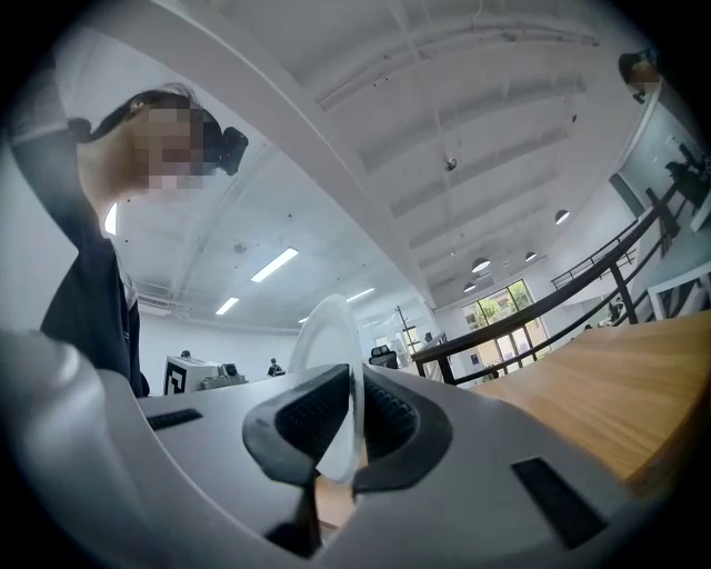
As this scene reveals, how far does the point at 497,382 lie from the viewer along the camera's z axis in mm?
614

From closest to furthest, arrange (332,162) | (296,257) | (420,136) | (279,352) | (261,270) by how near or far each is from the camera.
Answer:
(332,162) < (420,136) < (261,270) < (296,257) < (279,352)

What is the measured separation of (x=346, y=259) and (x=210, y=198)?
12.133 ft

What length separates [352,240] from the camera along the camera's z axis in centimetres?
432.1

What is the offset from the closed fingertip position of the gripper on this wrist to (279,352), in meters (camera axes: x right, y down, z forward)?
(-3.014, 2.811, 6.167)

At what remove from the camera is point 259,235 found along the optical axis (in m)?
3.267

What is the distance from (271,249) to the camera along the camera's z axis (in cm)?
378.8

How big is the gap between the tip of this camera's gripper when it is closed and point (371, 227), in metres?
1.676

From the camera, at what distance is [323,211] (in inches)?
127.18

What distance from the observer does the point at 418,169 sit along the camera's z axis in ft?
9.164

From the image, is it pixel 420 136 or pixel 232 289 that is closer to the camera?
pixel 420 136

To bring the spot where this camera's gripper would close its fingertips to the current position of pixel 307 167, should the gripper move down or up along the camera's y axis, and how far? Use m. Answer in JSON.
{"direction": "up", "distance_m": 0.800}

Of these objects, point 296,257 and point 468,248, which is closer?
point 296,257

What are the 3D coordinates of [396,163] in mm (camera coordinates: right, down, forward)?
(773, -2148, 2603)

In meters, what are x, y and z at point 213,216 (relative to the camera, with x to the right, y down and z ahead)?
(-2.342, -1.128, 2.234)

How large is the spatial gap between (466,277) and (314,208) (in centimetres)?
740.4

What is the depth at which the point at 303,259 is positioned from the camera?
176.98 inches

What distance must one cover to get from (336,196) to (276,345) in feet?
22.261

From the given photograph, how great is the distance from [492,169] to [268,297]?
7.571 m

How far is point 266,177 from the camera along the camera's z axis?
2208mm

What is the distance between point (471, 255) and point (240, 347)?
9.489 m

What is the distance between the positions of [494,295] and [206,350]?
1187.6 centimetres

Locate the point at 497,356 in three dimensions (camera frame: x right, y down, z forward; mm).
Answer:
(6899, 3506, 6201)

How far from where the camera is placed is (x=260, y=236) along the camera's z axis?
3306mm

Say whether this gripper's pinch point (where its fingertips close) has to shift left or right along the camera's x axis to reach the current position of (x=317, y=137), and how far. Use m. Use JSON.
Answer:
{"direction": "left", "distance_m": 0.204}

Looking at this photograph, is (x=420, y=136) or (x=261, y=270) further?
(x=261, y=270)

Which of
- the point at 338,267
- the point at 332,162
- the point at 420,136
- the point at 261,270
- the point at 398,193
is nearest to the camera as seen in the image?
the point at 332,162
